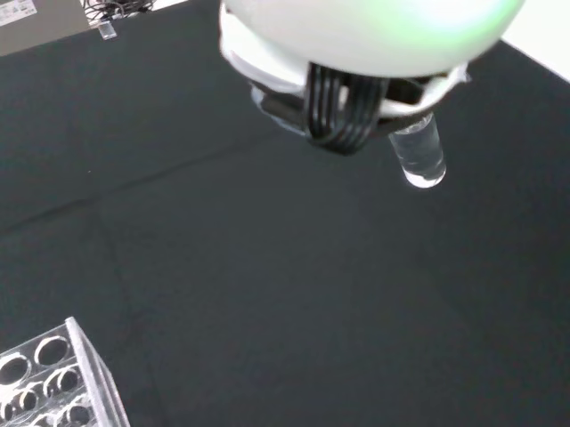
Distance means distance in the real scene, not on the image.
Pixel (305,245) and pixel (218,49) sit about 34.3 centimetres from each other.
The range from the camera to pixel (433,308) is 41.1 centimetres.
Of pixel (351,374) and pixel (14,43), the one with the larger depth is pixel (14,43).
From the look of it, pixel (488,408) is 35.7 centimetres from the camera.
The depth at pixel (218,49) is 68.9 centimetres.
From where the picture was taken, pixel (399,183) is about 50.2 centimetres away.
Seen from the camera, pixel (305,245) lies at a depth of 46.0 centimetres.
